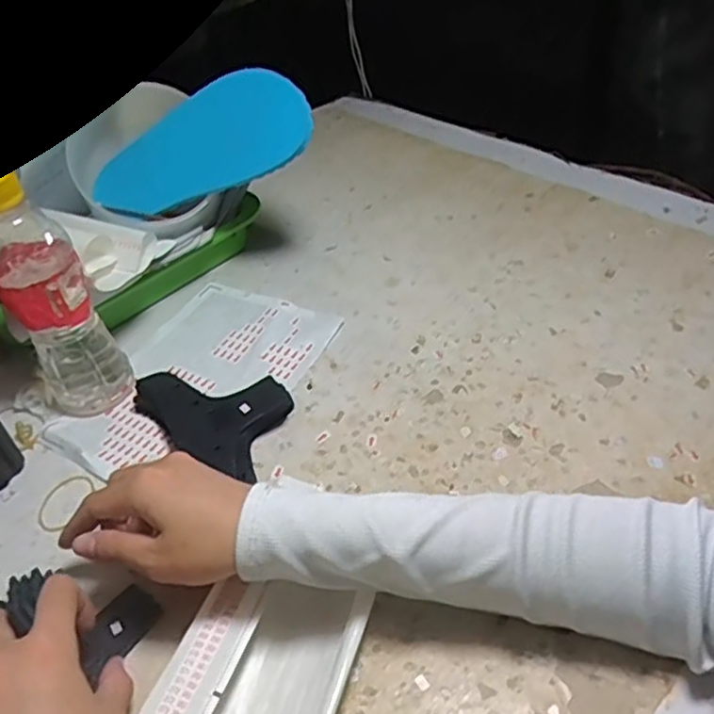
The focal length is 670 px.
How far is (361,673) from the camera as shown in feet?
1.164

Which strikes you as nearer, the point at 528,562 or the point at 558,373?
the point at 528,562

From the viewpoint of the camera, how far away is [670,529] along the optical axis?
32.1 centimetres

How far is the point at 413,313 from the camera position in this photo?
55.8cm

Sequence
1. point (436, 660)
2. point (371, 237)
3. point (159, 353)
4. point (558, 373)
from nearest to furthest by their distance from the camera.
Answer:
point (436, 660), point (558, 373), point (159, 353), point (371, 237)

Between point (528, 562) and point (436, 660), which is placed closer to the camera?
point (528, 562)

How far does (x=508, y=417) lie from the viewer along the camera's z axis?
0.469 metres

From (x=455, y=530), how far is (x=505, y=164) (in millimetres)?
505

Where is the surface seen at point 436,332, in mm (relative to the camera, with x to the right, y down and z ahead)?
(64, -20, 538)

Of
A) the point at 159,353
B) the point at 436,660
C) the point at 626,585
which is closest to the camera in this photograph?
the point at 626,585

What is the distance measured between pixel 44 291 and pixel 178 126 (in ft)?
0.666

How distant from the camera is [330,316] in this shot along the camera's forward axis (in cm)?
56.8

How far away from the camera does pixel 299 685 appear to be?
0.353 metres

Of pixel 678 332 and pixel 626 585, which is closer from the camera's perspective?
pixel 626 585

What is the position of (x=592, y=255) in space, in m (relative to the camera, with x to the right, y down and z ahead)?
(0.207, -0.089, 0.592)

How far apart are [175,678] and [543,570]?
0.191 metres

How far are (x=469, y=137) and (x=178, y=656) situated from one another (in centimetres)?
64.5

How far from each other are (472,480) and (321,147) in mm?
483

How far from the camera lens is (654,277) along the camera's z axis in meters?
0.555

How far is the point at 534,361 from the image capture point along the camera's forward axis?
504 millimetres

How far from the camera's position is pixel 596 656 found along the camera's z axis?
0.349m

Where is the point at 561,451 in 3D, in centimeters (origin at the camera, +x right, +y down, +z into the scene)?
(13.5, 6.2, 44.3)

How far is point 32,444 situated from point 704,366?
1.611ft
